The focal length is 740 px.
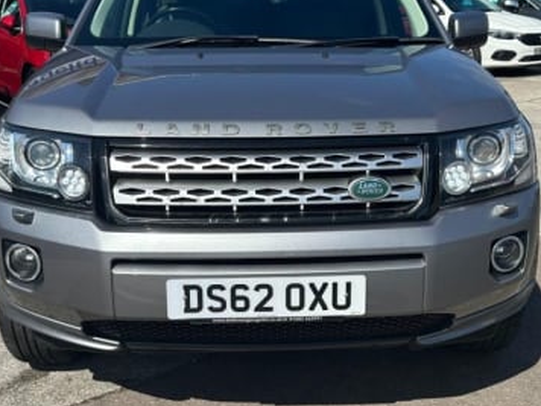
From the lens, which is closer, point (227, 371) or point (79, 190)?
point (79, 190)

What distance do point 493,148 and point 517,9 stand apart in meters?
11.7

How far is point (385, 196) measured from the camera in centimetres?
227

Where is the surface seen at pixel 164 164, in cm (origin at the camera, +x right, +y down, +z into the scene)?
(-32, -12, 223)

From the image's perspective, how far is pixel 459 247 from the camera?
2284mm

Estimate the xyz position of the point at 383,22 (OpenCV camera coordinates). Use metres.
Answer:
(0.51, -0.82, 3.33)

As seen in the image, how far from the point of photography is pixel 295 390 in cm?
288

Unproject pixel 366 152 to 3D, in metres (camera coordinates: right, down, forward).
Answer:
(0.29, -0.15, 2.25)

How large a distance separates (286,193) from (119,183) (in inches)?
20.2

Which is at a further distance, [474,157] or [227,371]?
[227,371]

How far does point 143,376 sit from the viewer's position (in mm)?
3005

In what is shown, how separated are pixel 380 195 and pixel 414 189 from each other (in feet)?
0.37

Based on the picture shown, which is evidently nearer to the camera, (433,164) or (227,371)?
(433,164)

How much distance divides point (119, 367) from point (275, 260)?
1173 millimetres

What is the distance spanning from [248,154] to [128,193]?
0.39m

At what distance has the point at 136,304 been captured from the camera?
2.23m

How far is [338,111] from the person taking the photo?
7.47ft

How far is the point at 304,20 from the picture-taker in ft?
10.7

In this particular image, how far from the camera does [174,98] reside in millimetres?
2365

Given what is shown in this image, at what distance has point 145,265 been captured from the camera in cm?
222

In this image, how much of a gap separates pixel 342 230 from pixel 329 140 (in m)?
0.27
